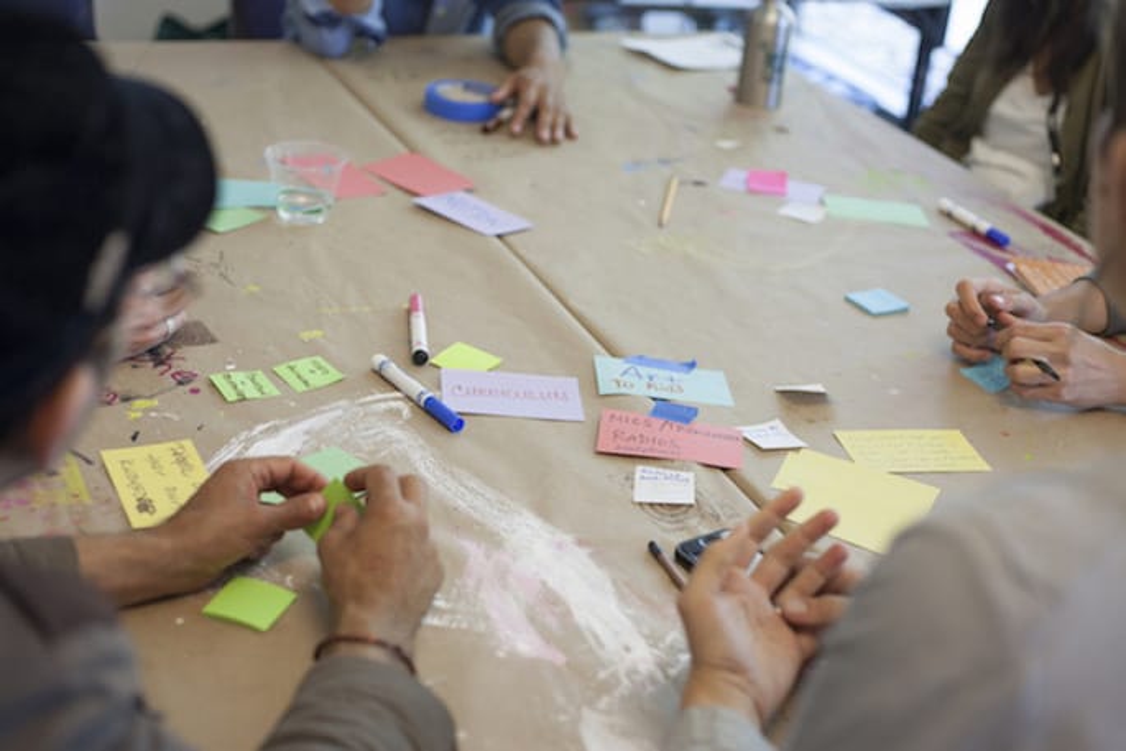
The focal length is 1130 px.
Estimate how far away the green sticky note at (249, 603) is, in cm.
101.4
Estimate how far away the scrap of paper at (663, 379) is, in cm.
139.5
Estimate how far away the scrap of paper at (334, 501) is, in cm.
109.1
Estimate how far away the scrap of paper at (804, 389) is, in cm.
141.0
